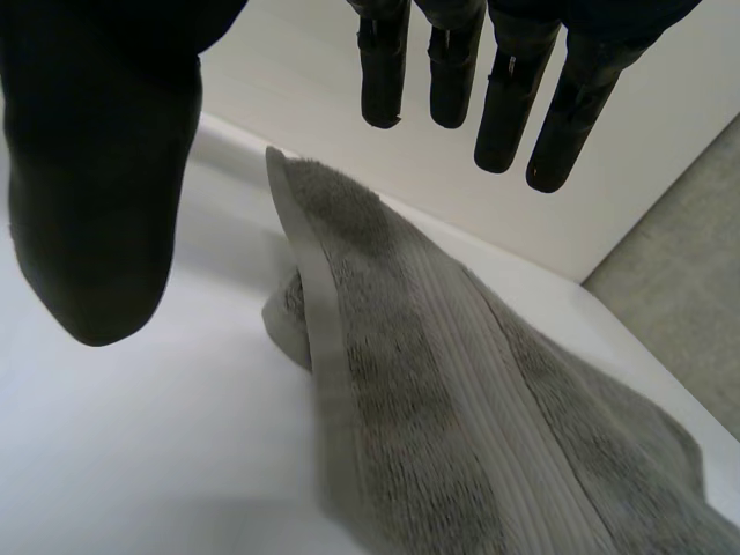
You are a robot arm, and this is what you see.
sensor-to-surface at (565, 226) distance ... 77 cm
the surface at (635, 187) camera range ... 75 cm
the surface at (281, 121) vs the surface at (616, 229) nearer ... the surface at (281, 121)
camera proximity the surface at (256, 331) vs the surface at (335, 534) ... the surface at (335, 534)
the surface at (727, 375) ↔ the surface at (335, 534) distance ... 66 cm
